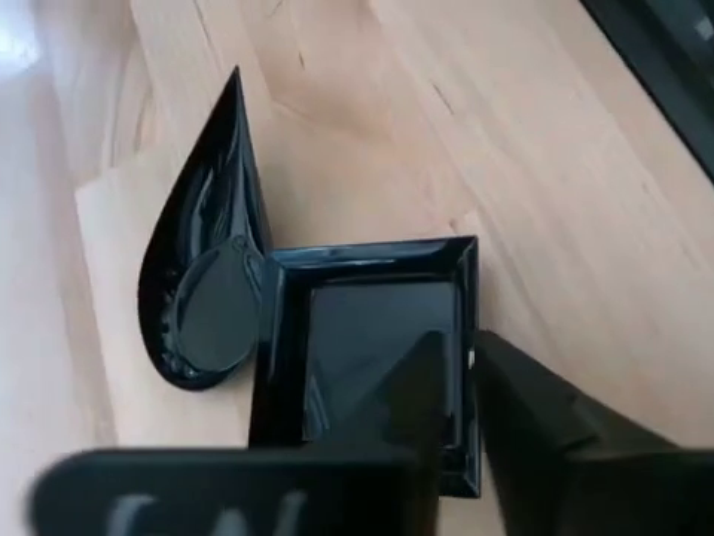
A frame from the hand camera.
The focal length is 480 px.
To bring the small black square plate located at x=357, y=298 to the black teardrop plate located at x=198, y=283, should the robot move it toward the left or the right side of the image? Left.
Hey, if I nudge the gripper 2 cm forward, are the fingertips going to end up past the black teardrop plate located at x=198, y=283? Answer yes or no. No.
